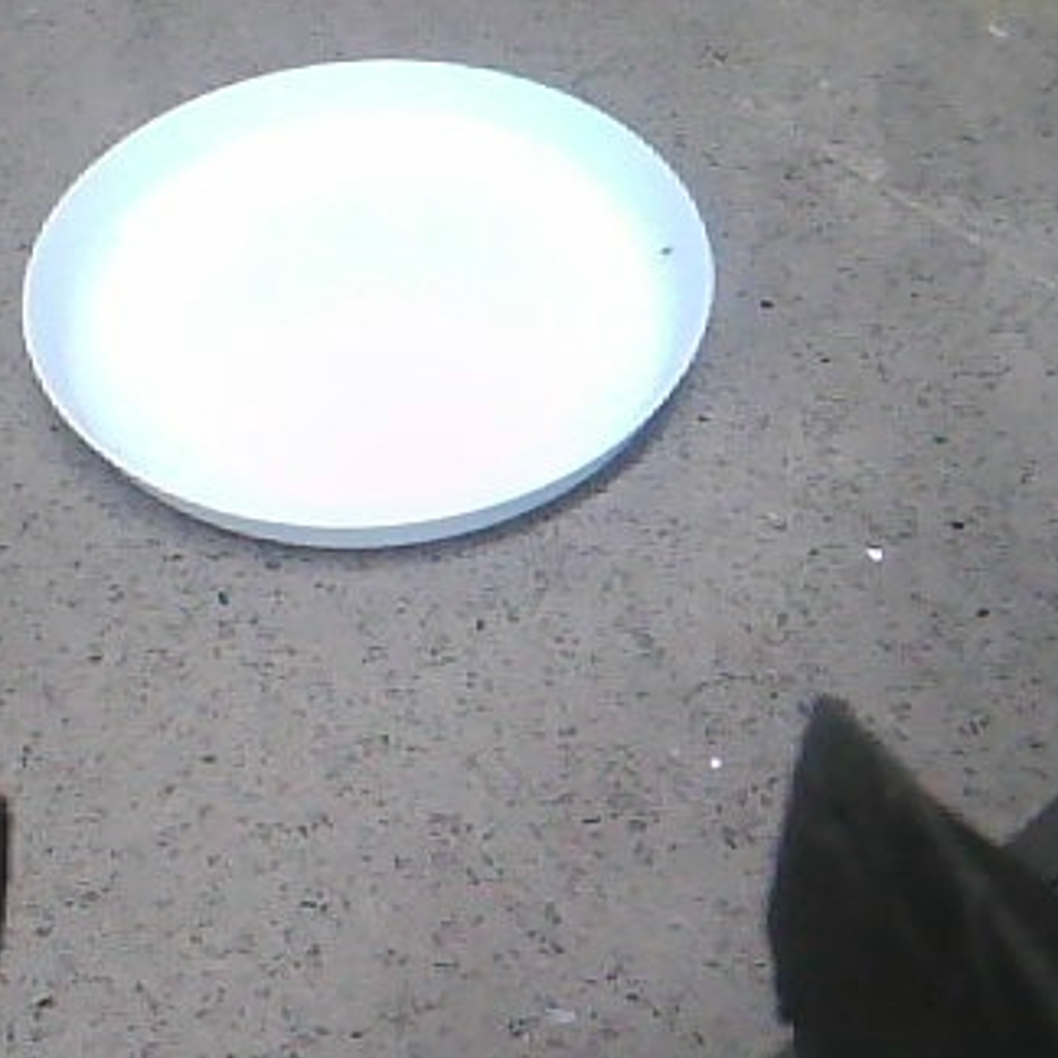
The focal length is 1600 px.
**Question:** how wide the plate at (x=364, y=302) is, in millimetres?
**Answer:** 182 mm

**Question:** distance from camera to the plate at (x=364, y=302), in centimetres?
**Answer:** 44.2 cm

